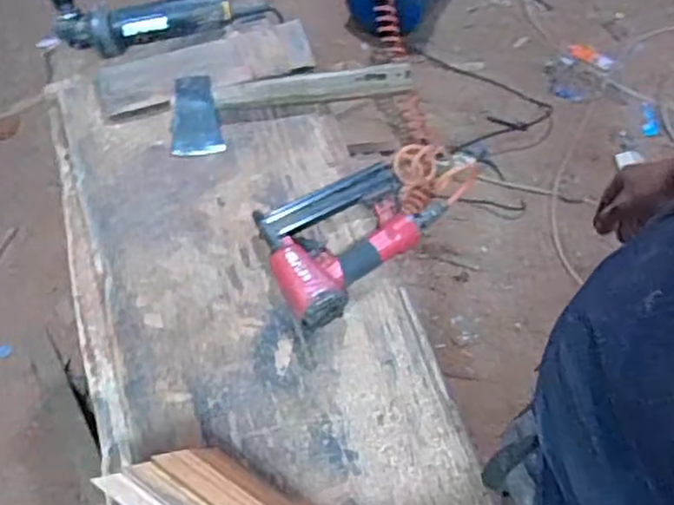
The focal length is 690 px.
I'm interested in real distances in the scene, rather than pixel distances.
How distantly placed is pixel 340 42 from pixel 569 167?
2.555 ft

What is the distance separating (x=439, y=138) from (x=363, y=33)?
45.7 cm

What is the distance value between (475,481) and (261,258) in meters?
0.378

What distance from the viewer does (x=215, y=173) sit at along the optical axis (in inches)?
38.23

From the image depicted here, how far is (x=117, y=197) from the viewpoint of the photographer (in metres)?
0.952

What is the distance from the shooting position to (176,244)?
92.3 centimetres

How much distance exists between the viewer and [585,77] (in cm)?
211.1

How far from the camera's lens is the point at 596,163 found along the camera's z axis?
6.119 ft

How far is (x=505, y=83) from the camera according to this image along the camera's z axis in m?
2.063

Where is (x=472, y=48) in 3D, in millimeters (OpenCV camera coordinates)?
(423, -636, 2158)

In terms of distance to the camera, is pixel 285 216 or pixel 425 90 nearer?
pixel 285 216

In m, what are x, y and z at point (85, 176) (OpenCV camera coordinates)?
(-0.356, -0.108, 0.982)

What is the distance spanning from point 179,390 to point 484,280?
0.977 meters

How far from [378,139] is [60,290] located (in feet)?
3.250

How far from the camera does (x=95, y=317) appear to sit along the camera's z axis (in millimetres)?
902

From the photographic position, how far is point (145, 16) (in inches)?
42.13

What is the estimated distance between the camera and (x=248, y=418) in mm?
821

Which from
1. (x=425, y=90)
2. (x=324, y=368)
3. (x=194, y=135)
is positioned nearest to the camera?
(x=324, y=368)

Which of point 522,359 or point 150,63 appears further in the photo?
point 522,359

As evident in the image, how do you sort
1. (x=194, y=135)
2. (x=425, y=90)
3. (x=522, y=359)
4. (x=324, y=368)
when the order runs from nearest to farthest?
1. (x=324, y=368)
2. (x=194, y=135)
3. (x=522, y=359)
4. (x=425, y=90)

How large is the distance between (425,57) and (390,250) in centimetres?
135.7

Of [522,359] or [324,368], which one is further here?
[522,359]

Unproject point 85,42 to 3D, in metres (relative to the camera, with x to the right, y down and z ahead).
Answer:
(-0.389, -0.326, 1.073)
